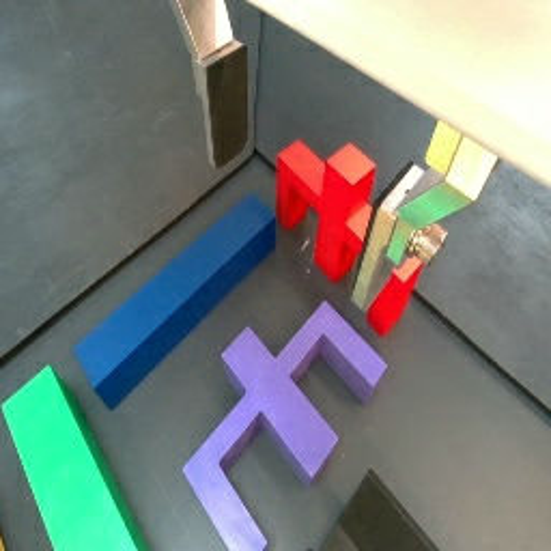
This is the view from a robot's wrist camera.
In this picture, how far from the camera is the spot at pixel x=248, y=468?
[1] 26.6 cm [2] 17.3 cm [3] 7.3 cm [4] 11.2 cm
1
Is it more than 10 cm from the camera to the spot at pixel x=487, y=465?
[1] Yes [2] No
1
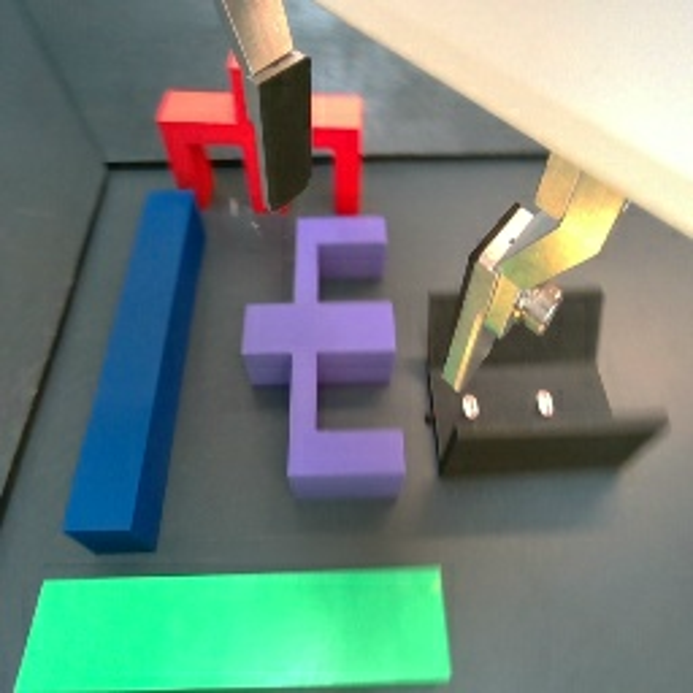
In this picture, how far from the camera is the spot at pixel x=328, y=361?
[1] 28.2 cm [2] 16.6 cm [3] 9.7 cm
1
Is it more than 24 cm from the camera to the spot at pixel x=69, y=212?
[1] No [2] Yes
2
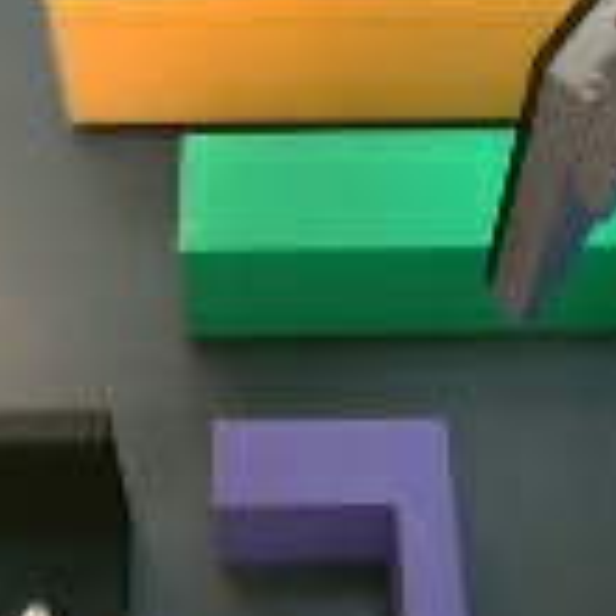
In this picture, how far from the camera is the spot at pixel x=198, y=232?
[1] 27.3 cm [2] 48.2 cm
1
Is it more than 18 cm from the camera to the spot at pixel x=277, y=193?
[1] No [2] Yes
2
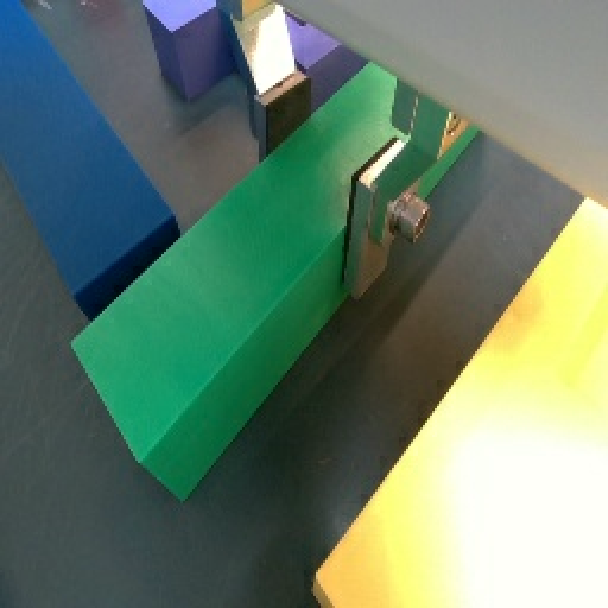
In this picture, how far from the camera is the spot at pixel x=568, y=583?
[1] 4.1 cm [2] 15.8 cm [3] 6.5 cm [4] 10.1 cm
3
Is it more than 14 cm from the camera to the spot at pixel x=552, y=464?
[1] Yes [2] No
2
